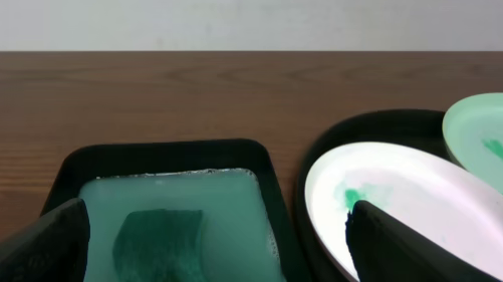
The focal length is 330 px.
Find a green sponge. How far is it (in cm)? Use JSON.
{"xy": [158, 251], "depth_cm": 23.3}
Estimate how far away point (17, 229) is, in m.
0.274
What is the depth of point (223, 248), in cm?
26.0
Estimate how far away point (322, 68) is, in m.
0.550
